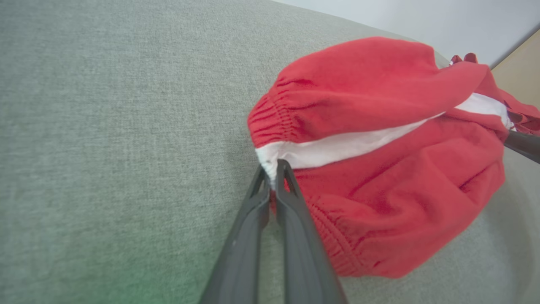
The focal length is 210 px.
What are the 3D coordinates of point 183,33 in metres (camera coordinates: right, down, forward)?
(-0.074, -0.108, 0.171)

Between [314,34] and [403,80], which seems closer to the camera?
[403,80]

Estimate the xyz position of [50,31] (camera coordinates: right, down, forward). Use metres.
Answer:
(-0.151, -0.089, 0.130)

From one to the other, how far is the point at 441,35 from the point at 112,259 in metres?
1.058

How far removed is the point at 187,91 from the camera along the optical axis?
13.8 cm

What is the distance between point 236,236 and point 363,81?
13.1 cm

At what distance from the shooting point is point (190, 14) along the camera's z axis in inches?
7.67

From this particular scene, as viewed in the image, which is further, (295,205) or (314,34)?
(314,34)

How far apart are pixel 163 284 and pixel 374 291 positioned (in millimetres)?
118

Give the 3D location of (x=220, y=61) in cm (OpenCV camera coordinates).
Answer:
(-4.1, -8.0, 16.5)

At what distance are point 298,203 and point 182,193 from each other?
6.3 centimetres

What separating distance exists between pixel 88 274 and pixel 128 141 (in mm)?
64

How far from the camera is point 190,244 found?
0.097 metres

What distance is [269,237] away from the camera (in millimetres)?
111

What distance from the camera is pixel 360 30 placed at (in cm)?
34.5

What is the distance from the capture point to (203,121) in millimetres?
130

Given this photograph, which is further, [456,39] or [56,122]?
[456,39]

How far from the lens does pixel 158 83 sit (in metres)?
0.134

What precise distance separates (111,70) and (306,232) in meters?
0.153

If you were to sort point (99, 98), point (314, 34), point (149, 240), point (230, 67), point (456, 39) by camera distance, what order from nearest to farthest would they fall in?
1. point (149, 240)
2. point (99, 98)
3. point (230, 67)
4. point (314, 34)
5. point (456, 39)

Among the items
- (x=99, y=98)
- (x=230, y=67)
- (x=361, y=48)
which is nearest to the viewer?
(x=99, y=98)

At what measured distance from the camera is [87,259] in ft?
0.266

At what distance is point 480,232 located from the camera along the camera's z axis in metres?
0.178
